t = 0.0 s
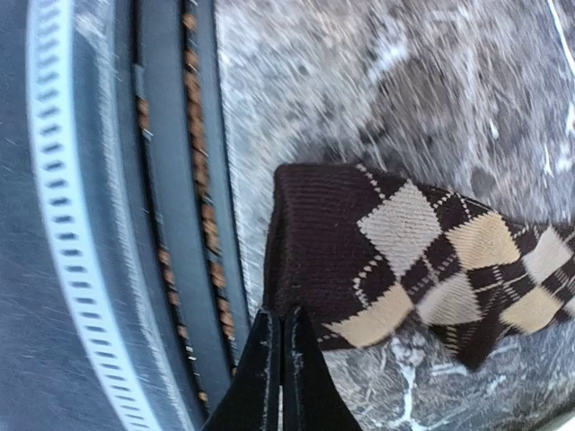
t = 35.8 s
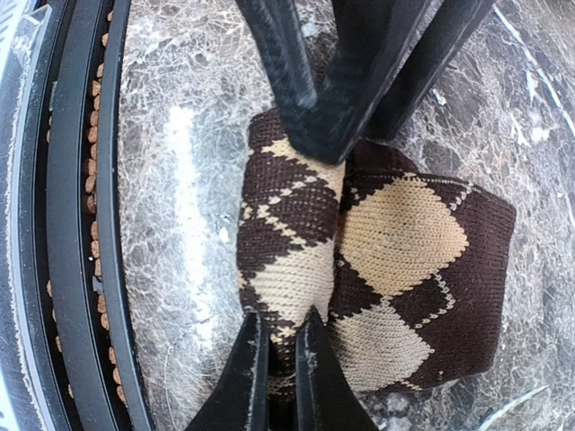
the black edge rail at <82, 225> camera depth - 11.2 cm
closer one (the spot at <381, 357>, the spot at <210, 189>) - the spot at <381, 357>
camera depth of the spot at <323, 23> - 11.8 cm
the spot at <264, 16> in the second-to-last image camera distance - 12.6 cm
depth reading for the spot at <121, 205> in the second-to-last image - 15.1 cm
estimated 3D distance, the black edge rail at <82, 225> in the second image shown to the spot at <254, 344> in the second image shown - 9.6 cm
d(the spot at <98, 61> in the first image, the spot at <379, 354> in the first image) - 23.0 cm
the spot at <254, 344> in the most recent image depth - 6.2 cm
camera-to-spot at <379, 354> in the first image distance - 16.4 cm
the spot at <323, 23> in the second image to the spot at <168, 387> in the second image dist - 16.6 cm
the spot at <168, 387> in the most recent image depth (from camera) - 10.1 cm
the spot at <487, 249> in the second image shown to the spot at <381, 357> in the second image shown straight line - 5.1 cm
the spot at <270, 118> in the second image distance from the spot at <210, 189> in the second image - 3.7 cm
